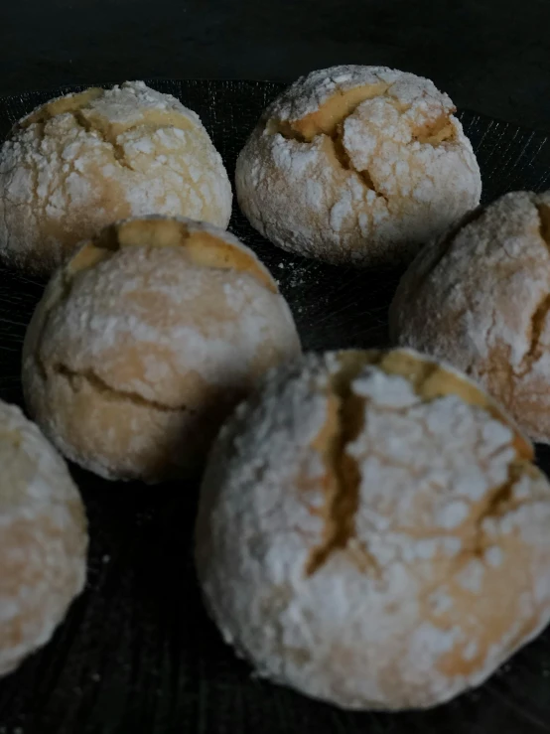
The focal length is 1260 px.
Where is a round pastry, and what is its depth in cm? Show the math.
Location: (152, 346)
Opposite edges: (55, 443), (247, 248)
Apparent size = √((247 − 55)² + (443 − 248)²) = 274 px
True size ≈ 4.3 cm
Distance = focal length × true size ÷ apparent size = 1260 × 4.3 ÷ 274 = 19.8 cm
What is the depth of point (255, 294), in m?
0.204
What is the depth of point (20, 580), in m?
0.172
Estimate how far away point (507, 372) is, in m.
0.208
